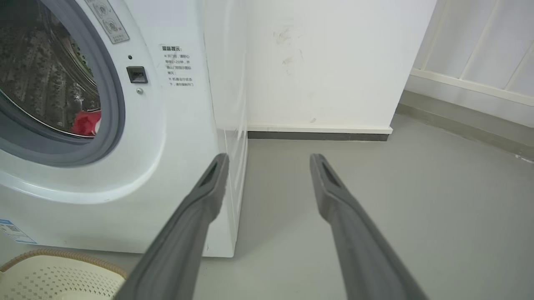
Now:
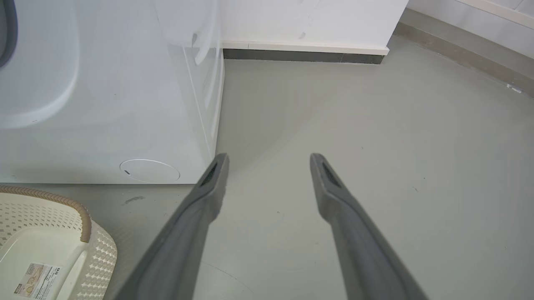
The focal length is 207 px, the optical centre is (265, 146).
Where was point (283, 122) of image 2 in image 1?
[301, 196]
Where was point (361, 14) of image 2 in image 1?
[363, 103]
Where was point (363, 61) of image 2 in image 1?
[371, 138]
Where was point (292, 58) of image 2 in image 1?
[306, 138]
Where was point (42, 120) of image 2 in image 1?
[112, 198]
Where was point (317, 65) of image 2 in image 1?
[328, 143]
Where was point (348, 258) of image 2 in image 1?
on the gripper
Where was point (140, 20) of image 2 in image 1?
[205, 140]
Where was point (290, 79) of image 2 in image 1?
[305, 156]
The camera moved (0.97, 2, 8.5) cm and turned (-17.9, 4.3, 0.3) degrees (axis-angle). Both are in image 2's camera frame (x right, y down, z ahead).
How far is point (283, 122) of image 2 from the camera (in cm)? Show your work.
In image 1: (301, 196)
Lens distortion: small
With the camera's turn undone = (301, 196) rotated by (17.9, -4.3, -0.3) degrees = (284, 130)
Shift in y = 130 - 122 = 8 px, too small to triangulate
Estimated depth ~ 66.0 cm
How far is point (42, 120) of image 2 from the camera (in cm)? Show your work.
In image 1: (112, 198)
Lens distortion: too large to triangulate
Estimated depth ~ 29.3 cm
